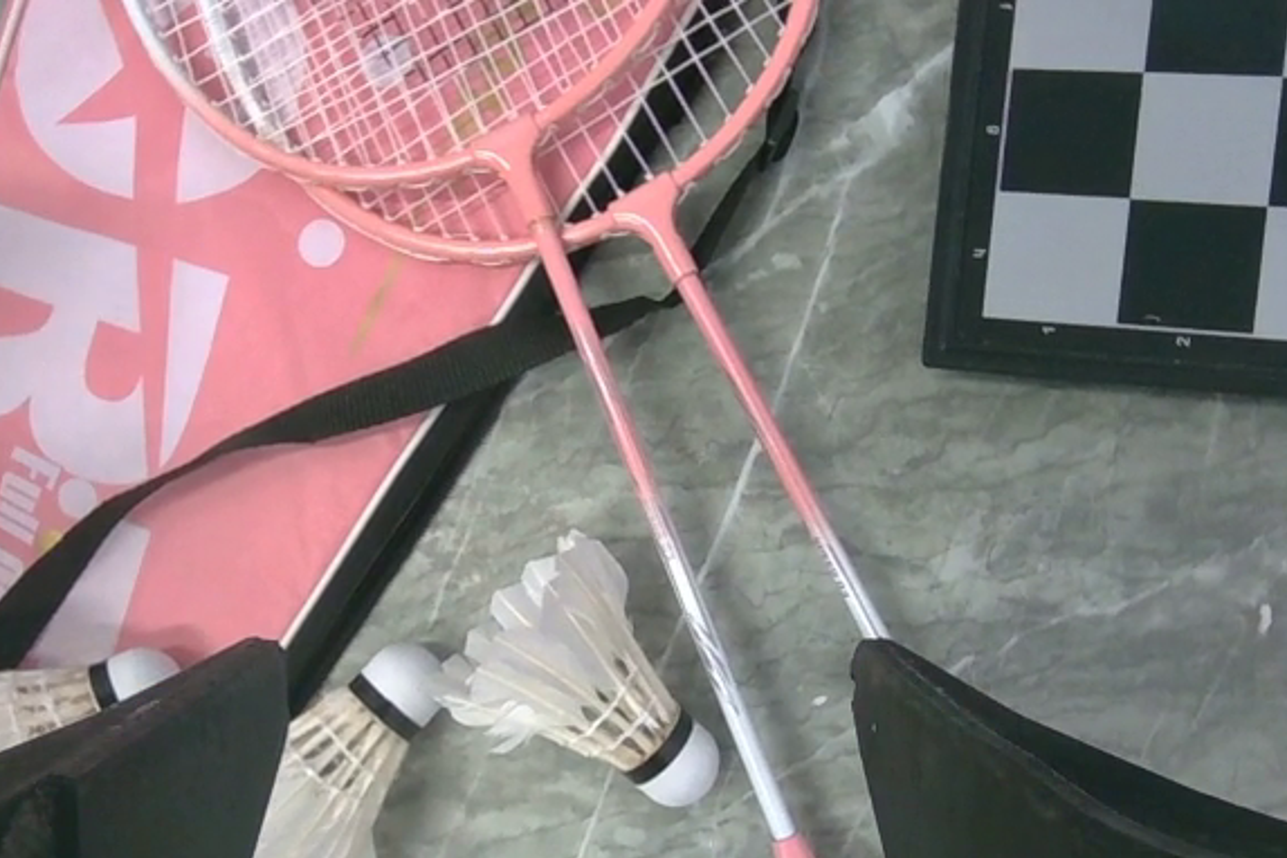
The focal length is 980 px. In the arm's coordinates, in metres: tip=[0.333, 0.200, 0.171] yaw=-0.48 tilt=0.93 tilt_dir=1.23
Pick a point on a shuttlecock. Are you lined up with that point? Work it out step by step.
Shuttlecock: pixel (551, 679)
Going straight down, the gripper lands at: (678, 617)
Offset right in the picture ≈ -0.028 m
Offset up in the picture ≈ -0.015 m
Picture right, in the arm's axes = (cos(yaw), sin(yaw)) = (cos(-0.48), sin(-0.48)) = (0.887, -0.462)
Picture up, in the arm's axes = (-sin(yaw), cos(yaw)) = (0.462, 0.887)
Move = offset right × picture right + offset up × picture up = -0.028 × (0.887, -0.462) + (-0.015) × (0.462, 0.887) = (-0.032, 0.000) m
Target = tip + move = (0.333, 0.200) + (-0.032, 0.000) = (0.301, 0.200) m
Distance to move = √((-0.032)² + 0.000²) = 0.032 m
Lined up (within 0.02 m)? 0.032 ≥ 0.02, so no
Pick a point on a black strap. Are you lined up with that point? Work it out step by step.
Black strap: pixel (513, 347)
Going straight down, the gripper lands at: (678, 617)
Offset right in the picture ≈ -0.048 m
Offset up in the picture ≈ 0.083 m
Picture right, in the arm's axes = (cos(yaw), sin(yaw)) = (cos(-0.48), sin(-0.48)) = (0.887, -0.462)
Picture up, in the arm's axes = (-sin(yaw), cos(yaw)) = (0.462, 0.887)
Move = offset right × picture right + offset up × picture up = -0.048 × (0.887, -0.462) + 0.083 × (0.462, 0.887) = (-0.004, 0.096) m
Target = tip + move = (0.333, 0.200) + (-0.004, 0.096) = (0.329, 0.296) m
Distance to move = √((-0.004)² + 0.096²) = 0.096 m
Lined up (within 0.02 m)? 0.096 ≥ 0.02, so no
